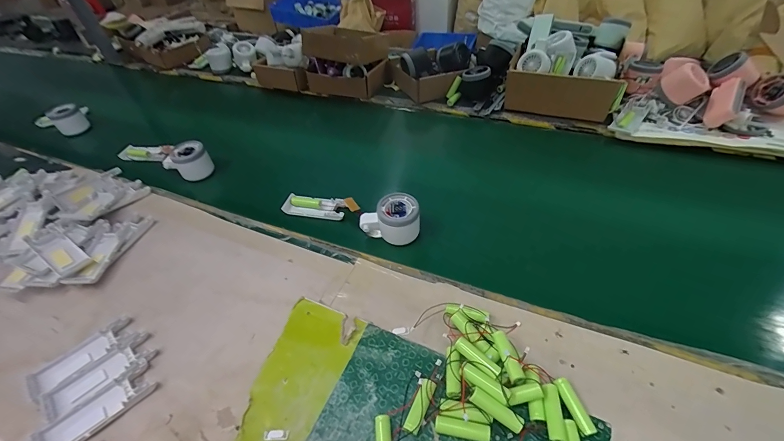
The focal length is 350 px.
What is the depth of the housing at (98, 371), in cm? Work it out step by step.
Edge pixels: (43, 412), (149, 335)
Physical size ≈ 14.4 cm
Size in pixels = √((149 − 43)² + (412 − 335)²) = 131 px
Depth = focal length × physical size ÷ size in pixels = 350 × 14.4 ÷ 131 = 38.5 cm
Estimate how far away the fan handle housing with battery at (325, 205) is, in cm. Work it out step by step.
Edge pixels: (283, 204), (359, 209)
Physical size ≈ 12.5 cm
Size in pixels = √((359 − 283)² + (209 − 204)²) = 76 px
Depth = focal length × physical size ÷ size in pixels = 350 × 12.5 ÷ 76 = 57.6 cm
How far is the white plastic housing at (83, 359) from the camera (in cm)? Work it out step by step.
Edge pixels: (28, 391), (132, 319)
Physical size ≈ 14.5 cm
Size in pixels = √((132 − 28)² + (391 − 319)²) = 126 px
Depth = focal length × physical size ÷ size in pixels = 350 × 14.5 ÷ 126 = 40.3 cm
